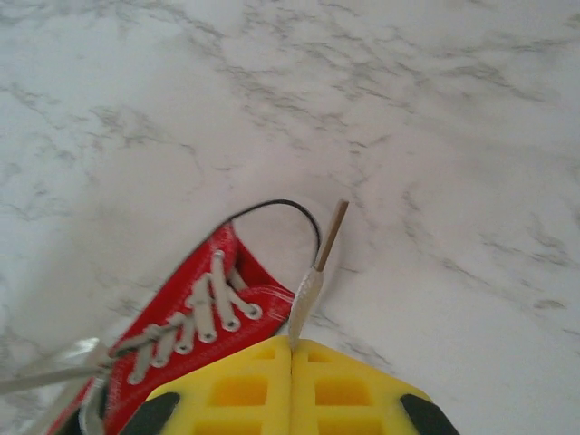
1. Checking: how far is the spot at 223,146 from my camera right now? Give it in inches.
11.7
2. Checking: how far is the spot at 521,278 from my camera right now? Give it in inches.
8.6
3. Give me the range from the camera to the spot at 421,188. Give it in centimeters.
24.6
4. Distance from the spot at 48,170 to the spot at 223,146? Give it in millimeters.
187
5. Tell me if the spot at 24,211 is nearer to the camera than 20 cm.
no
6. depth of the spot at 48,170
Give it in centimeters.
34.4
